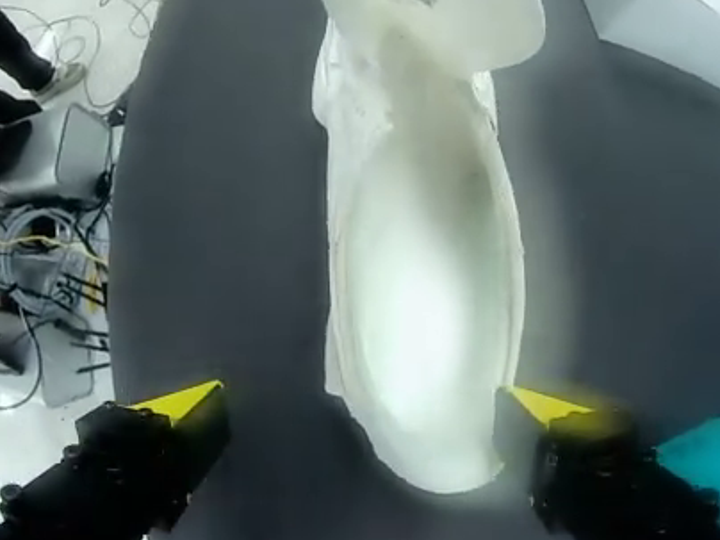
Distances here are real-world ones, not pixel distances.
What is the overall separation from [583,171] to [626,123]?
0.074 metres

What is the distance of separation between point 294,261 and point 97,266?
2.975ft

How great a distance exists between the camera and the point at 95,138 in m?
0.799

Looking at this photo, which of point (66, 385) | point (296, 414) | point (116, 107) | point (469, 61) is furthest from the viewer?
point (116, 107)

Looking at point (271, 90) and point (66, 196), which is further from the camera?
point (66, 196)

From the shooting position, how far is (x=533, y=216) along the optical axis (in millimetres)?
225

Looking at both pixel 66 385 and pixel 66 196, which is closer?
pixel 66 385

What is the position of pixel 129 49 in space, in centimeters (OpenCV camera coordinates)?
(-85.8, -79.8, 101.5)

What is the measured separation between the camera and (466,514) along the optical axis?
0.703ft

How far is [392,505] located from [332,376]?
10.1 centimetres

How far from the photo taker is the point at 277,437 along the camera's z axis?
216 millimetres

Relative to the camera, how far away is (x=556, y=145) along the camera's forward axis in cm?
22.9

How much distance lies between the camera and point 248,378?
0.713ft

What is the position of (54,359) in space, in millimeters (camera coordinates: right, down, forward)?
(-725, 222, 658)

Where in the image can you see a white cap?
(423, 232)

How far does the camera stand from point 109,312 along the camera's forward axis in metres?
0.219

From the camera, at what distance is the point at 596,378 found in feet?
0.722
